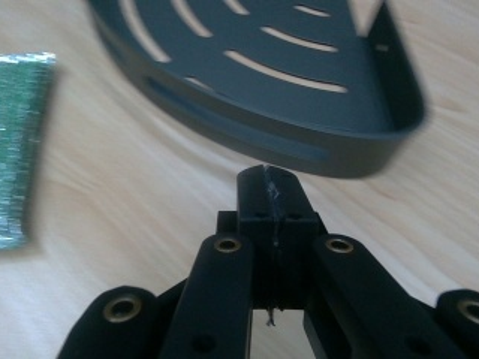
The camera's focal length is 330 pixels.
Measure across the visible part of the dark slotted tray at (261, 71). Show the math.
True size ~ 16.2 cm
Opposite edges: (139, 89), (418, 89)
Apparent size = 418 - 139 = 279 px
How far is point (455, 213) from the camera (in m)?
0.18
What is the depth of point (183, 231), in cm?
17.1
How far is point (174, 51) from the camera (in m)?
0.23
